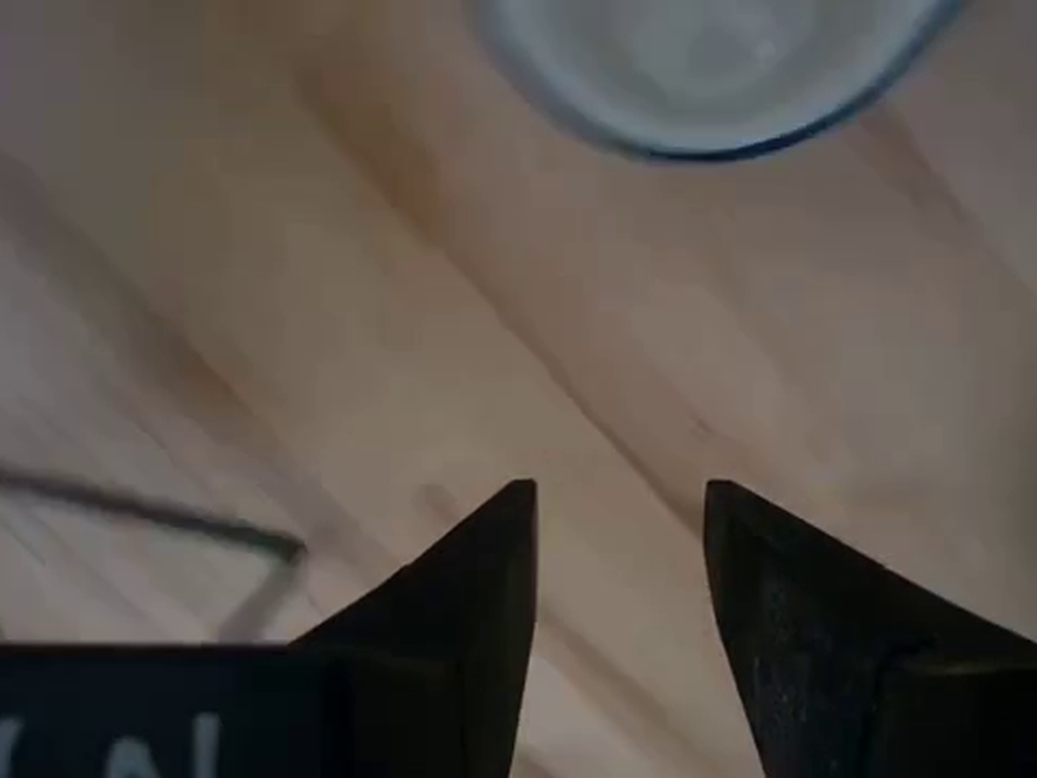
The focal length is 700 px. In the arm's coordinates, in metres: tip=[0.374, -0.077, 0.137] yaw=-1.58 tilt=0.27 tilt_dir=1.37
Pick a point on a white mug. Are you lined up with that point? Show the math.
White mug: at (776, 65)
Where the gripper would land: (708, 331)
Gap right in the image ≈ 0.017 m
Gap up in the image ≈ 0.069 m
Image right, in the arm's axes = (cos(yaw), sin(yaw)) = (cos(-1.58), sin(-1.58)) = (-0.009, -1.000)
Image up, in the arm's axes = (-sin(yaw), cos(yaw)) = (1.000, -0.009)
Move = gap right * image right + gap up * image up = 0.017 * (-0.009, -1.000) + 0.069 * (1.000, -0.009) = (0.069, -0.018) m
Goal = tip + move = (0.374, -0.077) + (0.069, -0.018) = (0.443, -0.095) m
Distance to move = sqrt(0.069^2 + (-0.018)^2) = 0.071 m
Lined up (within 0.02 m)? 0.071 >= 0.02, so no
